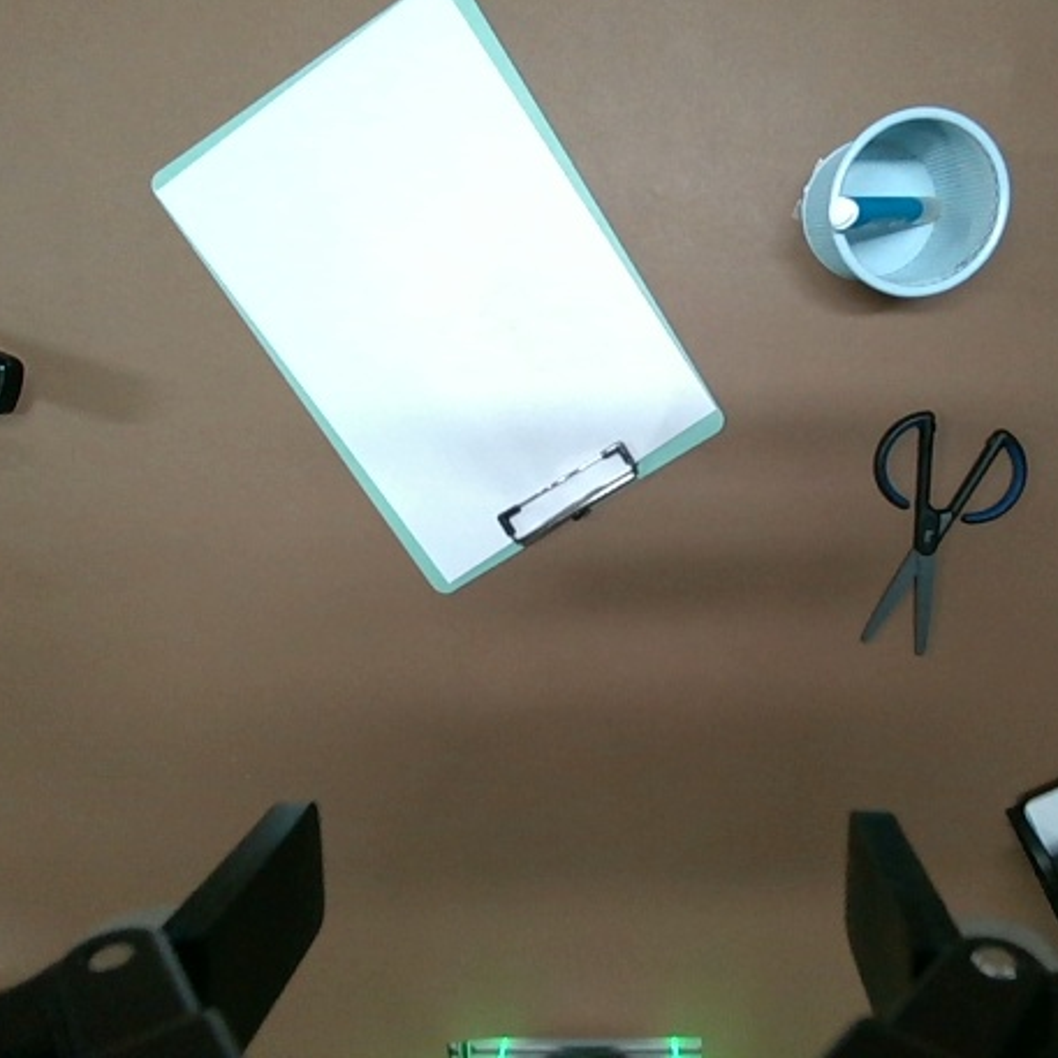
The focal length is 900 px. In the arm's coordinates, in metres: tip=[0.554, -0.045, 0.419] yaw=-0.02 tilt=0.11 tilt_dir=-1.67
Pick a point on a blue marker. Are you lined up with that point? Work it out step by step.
Blue marker: at (890, 211)
Spot straight below the gripper: (634, 454)
Gap right in the image ≈ 0.138 m
Gap up in the image ≈ 0.140 m
Image right, in the arm's axes = (cos(yaw), sin(yaw)) = (cos(-0.02), sin(-0.02)) = (1.000, -0.020)
Image up, in the arm's axes = (-sin(yaw), cos(yaw)) = (0.020, 1.000)
Move = gap right × image right + gap up × image up = 0.138 × (1.000, -0.020) + 0.140 × (0.020, 1.000) = (0.141, 0.137) m
New position = tip + move = (0.554, -0.045) + (0.141, 0.137) = (0.695, 0.092) m
Distance to move = √(0.141² + 0.137²) = 0.197 m
Lined up (within 0.02 m)? 0.197 ≥ 0.02, so no
